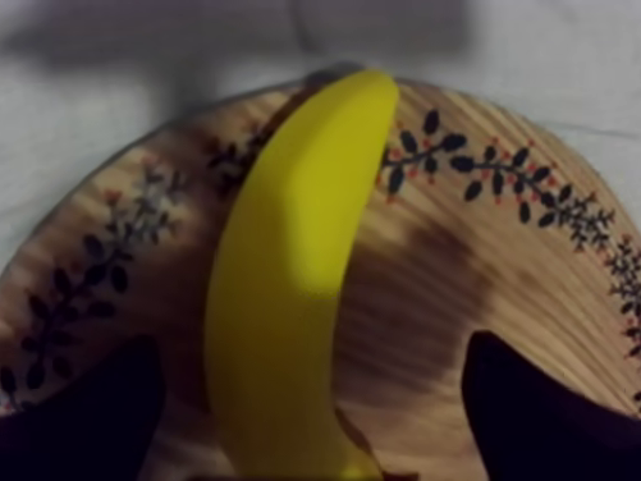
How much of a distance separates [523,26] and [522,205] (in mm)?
65

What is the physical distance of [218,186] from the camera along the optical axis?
13.1 cm

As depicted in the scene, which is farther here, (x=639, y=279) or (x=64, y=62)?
(x=639, y=279)

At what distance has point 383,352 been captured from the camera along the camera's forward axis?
157 millimetres

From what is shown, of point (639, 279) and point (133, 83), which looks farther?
point (639, 279)

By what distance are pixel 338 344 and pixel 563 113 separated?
0.383ft

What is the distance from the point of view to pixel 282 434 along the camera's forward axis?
0.373 ft

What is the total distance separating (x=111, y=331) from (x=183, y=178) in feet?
0.16

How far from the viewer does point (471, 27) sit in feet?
0.50

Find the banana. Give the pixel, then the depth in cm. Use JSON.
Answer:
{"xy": [284, 282], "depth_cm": 10.8}

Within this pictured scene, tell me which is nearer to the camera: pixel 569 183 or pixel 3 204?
pixel 3 204

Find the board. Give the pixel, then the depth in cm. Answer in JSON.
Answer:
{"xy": [466, 294], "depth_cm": 16.0}

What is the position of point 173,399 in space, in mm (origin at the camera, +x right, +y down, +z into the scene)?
(-45, 49, 143)

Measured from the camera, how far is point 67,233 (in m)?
0.12

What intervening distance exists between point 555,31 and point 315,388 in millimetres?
151

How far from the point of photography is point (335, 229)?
0.363ft

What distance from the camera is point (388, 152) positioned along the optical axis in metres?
0.14

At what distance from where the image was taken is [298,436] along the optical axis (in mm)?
115

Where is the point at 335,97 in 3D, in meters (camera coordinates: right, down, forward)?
(0.004, -0.034, 0.116)
